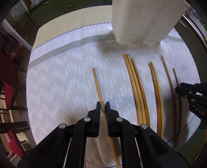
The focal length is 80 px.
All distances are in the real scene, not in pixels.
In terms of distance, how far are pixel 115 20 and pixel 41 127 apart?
270 mm

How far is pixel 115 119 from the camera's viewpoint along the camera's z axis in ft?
0.253

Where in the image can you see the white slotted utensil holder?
[142, 20]

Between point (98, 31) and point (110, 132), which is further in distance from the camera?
point (98, 31)

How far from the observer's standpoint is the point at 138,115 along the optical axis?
0.400 ft

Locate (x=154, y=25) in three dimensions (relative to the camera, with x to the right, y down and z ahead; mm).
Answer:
(98, -113, 95)

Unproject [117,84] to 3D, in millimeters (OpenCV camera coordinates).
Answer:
(26, -1, 136)

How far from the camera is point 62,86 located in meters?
0.139

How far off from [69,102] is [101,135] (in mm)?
82

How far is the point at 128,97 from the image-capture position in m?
0.131

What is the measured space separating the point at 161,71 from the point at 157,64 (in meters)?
0.017

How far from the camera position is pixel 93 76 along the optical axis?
14.0cm

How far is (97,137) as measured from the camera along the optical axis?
0.387 feet

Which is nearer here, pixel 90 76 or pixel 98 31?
pixel 90 76

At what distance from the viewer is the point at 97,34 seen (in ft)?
0.530

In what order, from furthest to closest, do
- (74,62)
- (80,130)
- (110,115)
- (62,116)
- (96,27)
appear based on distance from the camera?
(96,27)
(74,62)
(62,116)
(110,115)
(80,130)

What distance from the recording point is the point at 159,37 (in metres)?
0.129

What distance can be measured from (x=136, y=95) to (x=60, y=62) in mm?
166

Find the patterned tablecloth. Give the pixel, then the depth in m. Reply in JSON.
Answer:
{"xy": [58, 77], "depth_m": 0.143}
